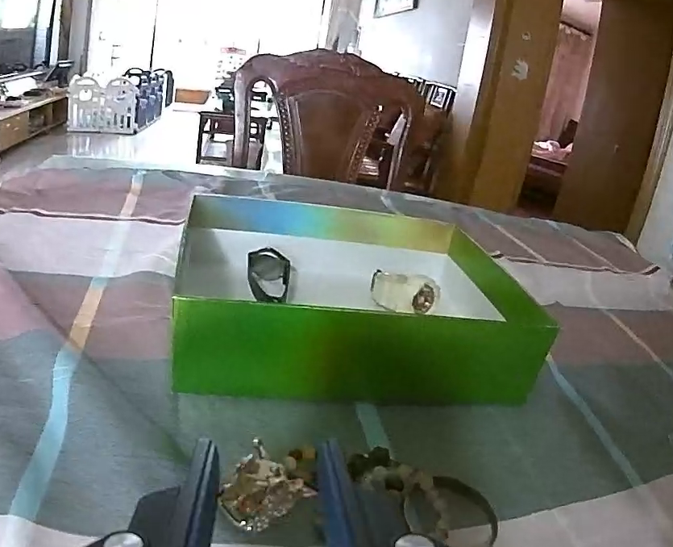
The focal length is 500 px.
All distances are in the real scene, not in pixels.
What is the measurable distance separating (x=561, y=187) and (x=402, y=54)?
1664 millimetres

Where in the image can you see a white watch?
[407, 292]

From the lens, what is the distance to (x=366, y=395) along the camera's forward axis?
33.6cm

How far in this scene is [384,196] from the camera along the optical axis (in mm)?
843

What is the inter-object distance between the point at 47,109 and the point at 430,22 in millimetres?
3501

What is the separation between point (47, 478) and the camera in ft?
0.70

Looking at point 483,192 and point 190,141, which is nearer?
point 483,192

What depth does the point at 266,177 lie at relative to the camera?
807 mm

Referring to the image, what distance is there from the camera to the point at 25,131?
140.16 inches

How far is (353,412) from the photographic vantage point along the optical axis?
0.33m

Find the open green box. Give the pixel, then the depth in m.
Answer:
[346,369], 0.320 m

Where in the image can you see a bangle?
[475, 506]

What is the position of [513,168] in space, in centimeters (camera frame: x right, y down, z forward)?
(91.5, -54.8, 239.6)

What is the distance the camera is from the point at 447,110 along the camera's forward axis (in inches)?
105.38

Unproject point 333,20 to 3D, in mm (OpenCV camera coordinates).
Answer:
(51, -3051, 5437)

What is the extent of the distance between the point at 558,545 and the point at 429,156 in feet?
8.90

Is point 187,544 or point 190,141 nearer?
point 187,544

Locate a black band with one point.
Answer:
(270, 276)

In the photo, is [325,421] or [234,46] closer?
[325,421]

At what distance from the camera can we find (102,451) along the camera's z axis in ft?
0.79

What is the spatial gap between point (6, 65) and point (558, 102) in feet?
18.22
